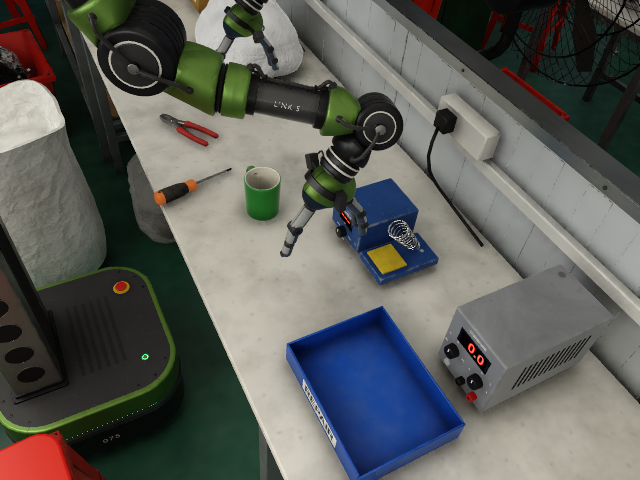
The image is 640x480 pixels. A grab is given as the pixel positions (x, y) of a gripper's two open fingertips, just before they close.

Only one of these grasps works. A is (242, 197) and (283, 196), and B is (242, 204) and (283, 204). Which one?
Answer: A

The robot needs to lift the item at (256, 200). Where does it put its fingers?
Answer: [[243, 198], [283, 196]]

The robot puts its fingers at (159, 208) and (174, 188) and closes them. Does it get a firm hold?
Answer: Yes

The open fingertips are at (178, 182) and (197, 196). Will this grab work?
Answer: Yes

